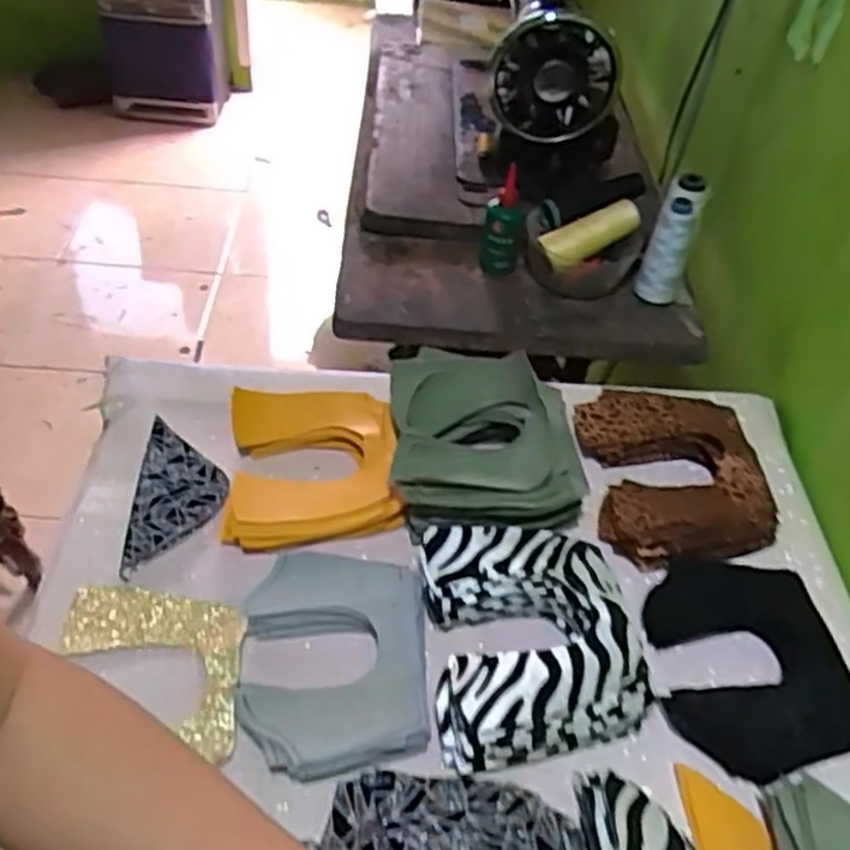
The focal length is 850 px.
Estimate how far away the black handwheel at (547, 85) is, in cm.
93.4
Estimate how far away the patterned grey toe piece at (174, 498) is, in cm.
67.6
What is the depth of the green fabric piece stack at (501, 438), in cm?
69.2
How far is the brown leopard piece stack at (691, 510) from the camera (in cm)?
71.4
